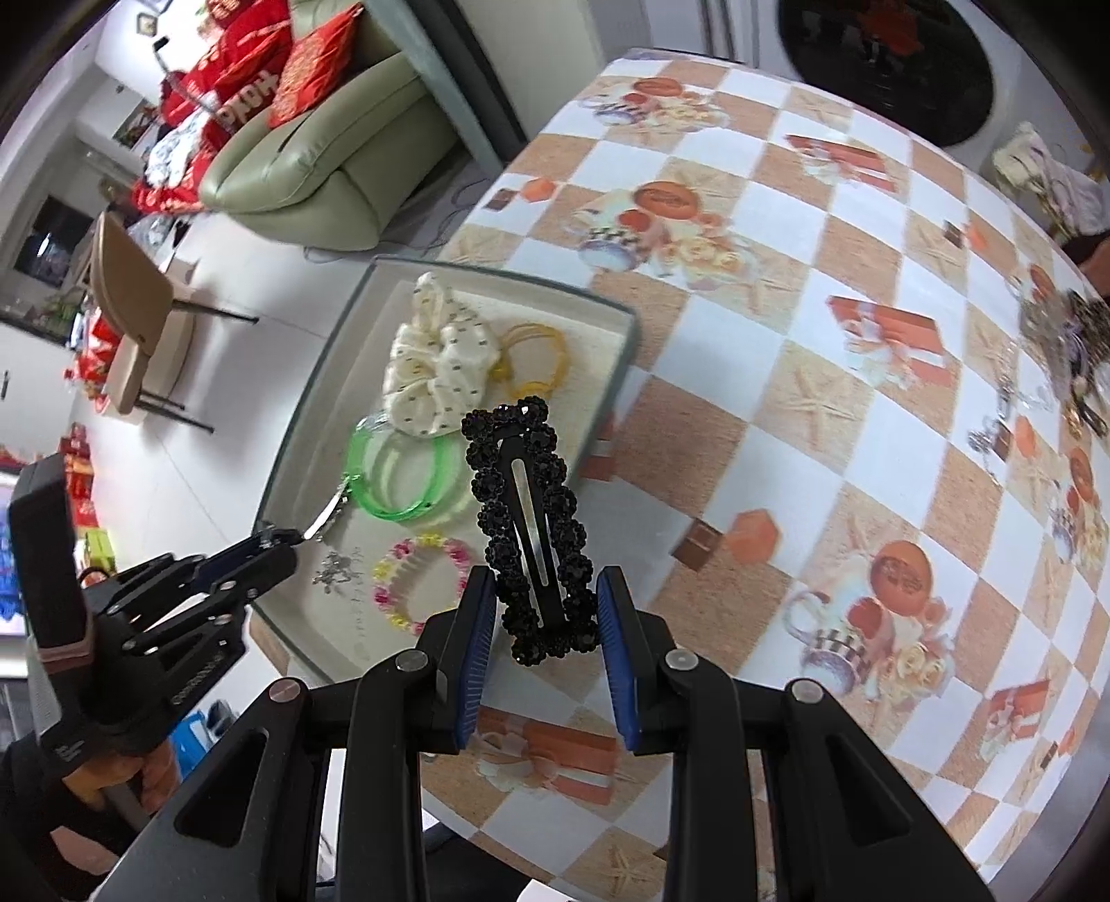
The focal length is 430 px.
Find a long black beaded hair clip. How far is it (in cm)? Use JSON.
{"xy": [506, 434], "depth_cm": 12.8}
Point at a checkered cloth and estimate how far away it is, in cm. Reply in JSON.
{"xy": [746, 436], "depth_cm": 22.2}
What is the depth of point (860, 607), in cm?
18.5
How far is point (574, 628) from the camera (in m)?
0.118
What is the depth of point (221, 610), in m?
0.145
